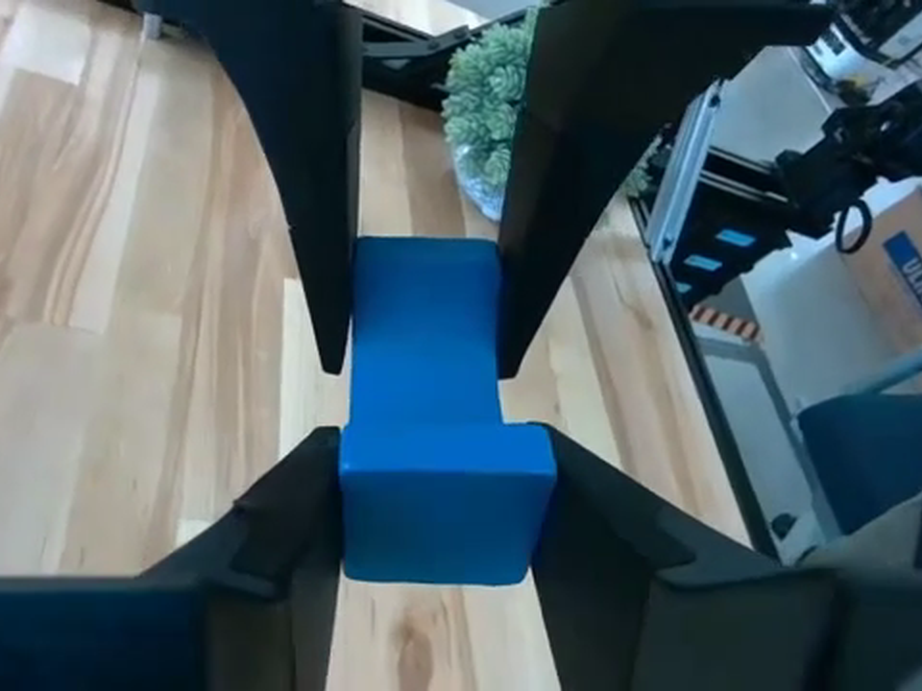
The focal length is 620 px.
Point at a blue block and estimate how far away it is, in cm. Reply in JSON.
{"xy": [446, 471], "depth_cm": 8.4}
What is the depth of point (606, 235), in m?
0.520
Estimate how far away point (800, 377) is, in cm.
205.8
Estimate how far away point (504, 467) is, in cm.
8.5
